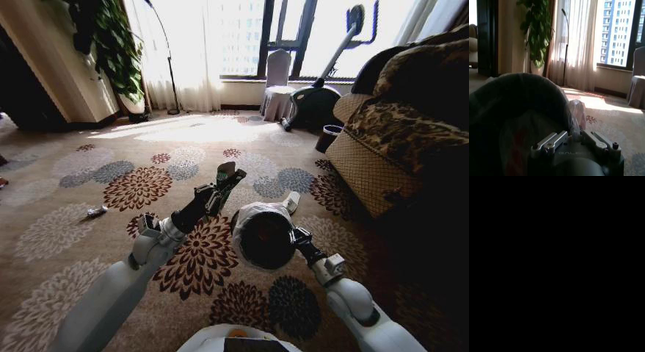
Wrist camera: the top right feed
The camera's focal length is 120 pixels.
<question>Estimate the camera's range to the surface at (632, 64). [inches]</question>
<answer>About 107.4in.</answer>
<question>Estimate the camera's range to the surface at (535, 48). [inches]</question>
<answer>About 106.2in.</answer>
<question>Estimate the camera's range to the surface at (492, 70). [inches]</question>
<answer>About 122.1in.</answer>
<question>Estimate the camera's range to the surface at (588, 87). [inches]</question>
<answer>About 118.5in.</answer>
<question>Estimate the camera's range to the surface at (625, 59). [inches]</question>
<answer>About 109.3in.</answer>
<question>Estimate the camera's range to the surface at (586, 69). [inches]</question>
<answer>About 116.8in.</answer>
